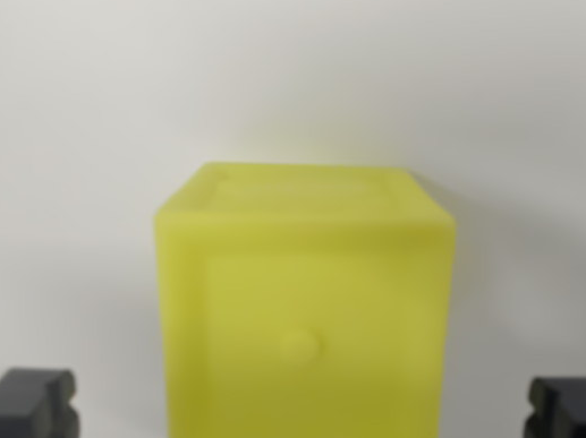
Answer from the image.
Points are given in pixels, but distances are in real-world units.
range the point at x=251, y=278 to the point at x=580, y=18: 10.7 cm
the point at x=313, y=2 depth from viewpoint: 14.5 cm
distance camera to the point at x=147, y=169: 15.5 cm
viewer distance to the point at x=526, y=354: 16.7 cm
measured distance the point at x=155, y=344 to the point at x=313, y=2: 10.4 cm
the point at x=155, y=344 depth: 16.8 cm
